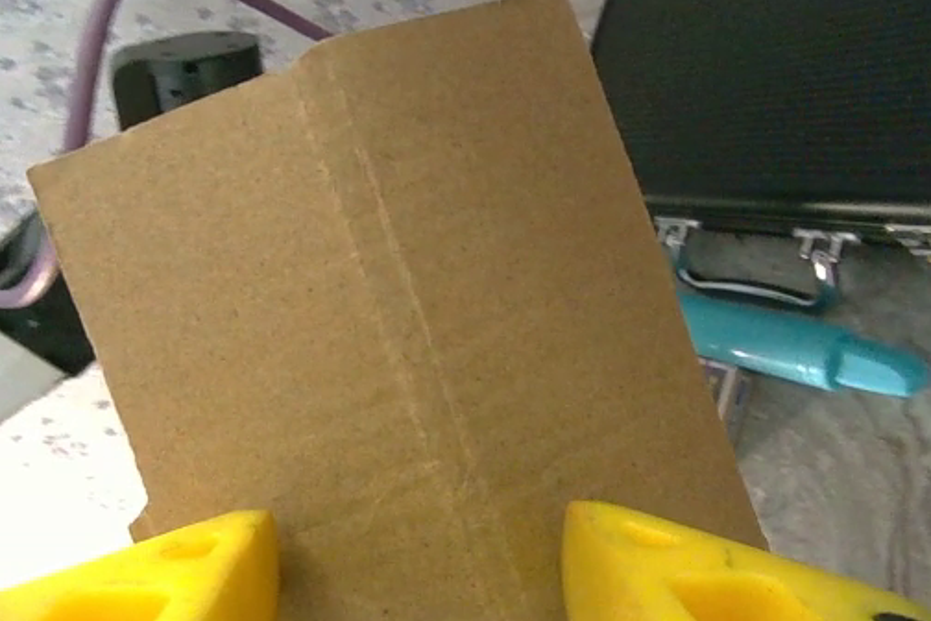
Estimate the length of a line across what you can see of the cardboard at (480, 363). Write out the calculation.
True size ≈ 8.1 cm
Edges: (144, 481), (672, 296)
Size in the image = √((672 − 144)² + (481 − 296)²) = 559 px
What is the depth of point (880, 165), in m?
0.33
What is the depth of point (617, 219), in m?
0.11
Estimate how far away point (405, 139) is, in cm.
9.5
